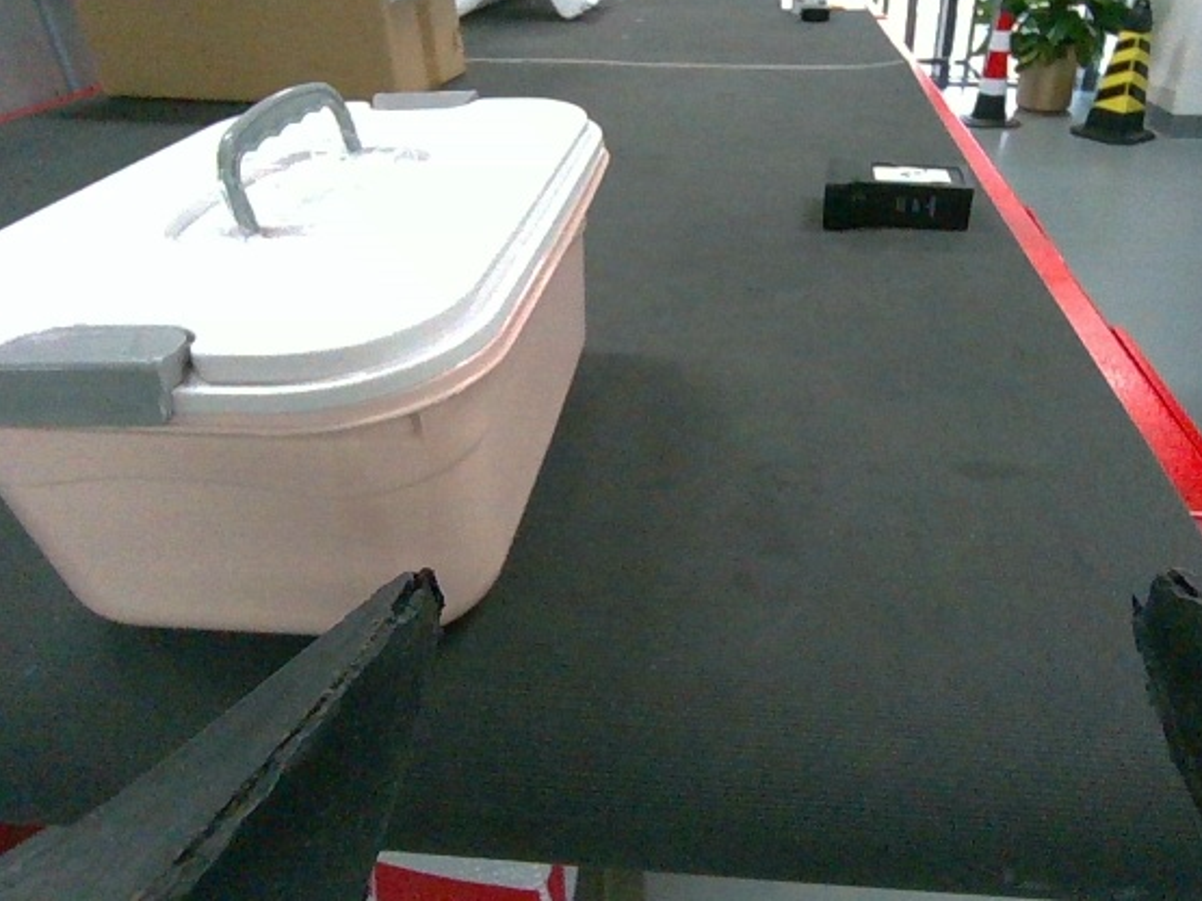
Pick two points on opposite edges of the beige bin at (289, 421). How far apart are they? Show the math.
Real size ≈ 24.8 cm
Edges: (278, 631), (308, 86)
Size in the image = √((308 − 278)² + (631 − 86)²) = 546 px
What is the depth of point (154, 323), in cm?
28.5
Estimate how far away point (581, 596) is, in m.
0.407
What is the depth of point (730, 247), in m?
0.784
